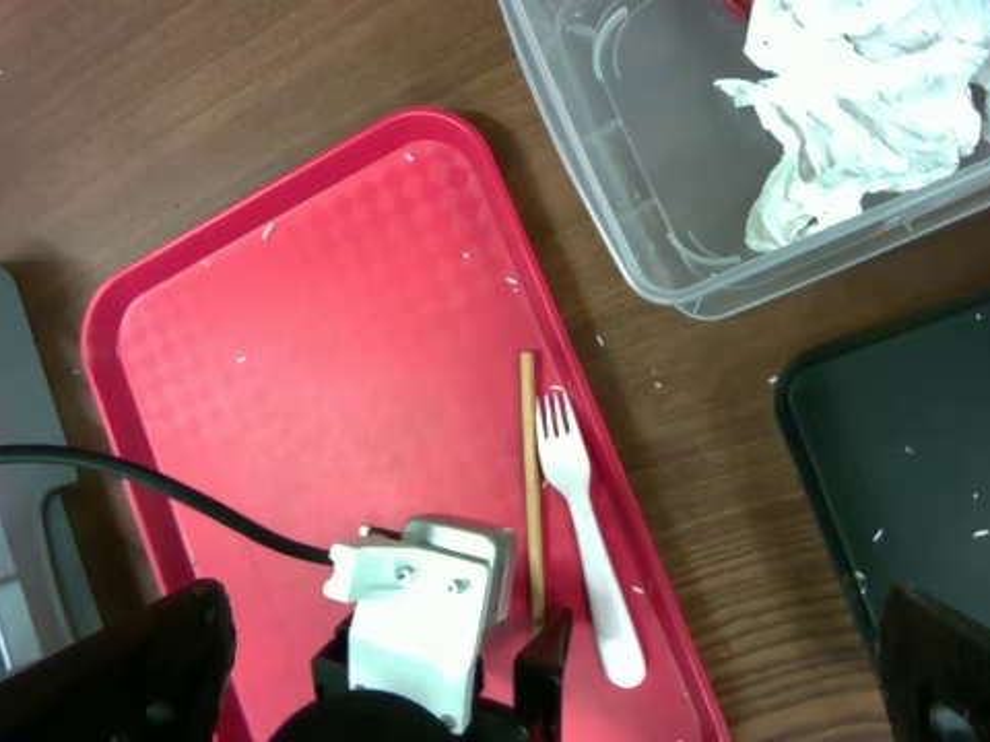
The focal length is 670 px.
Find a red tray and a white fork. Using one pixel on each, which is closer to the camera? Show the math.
Red tray: at (304, 341), depth ≈ 40.0 cm
White fork: at (566, 464), depth ≈ 35.2 cm
Compare the depths: 35.2 < 40.0
Closer: white fork
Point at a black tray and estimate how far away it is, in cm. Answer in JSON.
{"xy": [904, 400], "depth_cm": 32.0}
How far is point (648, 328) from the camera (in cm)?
35.2
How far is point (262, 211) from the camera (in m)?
0.399
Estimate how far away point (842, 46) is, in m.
0.296
